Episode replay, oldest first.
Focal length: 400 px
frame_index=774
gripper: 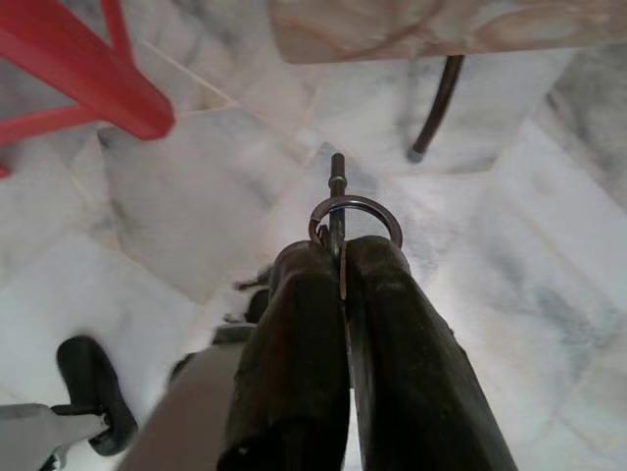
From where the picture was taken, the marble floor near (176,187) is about 66 centimetres away.
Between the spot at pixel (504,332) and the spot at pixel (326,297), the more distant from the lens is the spot at pixel (504,332).
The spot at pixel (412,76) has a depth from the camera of 66 centimetres.
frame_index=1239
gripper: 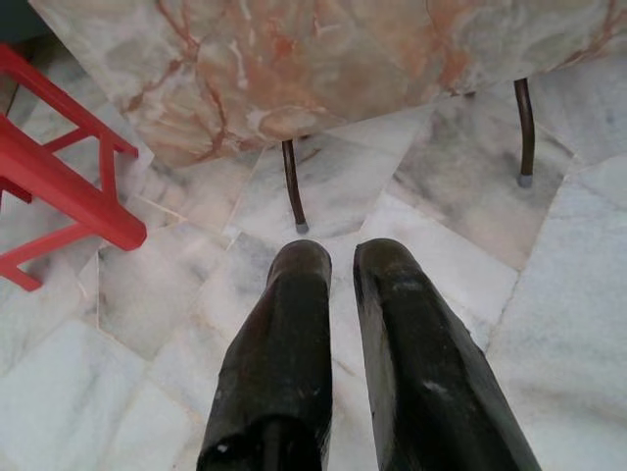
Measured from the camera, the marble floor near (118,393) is 81 centimetres away.
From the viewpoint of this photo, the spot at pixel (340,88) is 61 centimetres away.
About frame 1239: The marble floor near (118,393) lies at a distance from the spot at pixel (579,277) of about 92 centimetres.
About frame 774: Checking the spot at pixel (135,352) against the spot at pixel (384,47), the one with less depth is the spot at pixel (384,47).
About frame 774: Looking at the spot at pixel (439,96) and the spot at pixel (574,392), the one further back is the spot at pixel (574,392).
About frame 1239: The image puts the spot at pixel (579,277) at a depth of 71 centimetres.
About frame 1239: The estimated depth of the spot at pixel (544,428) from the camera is 62 centimetres.
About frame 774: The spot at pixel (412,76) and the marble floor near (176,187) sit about 43 centimetres from each other.
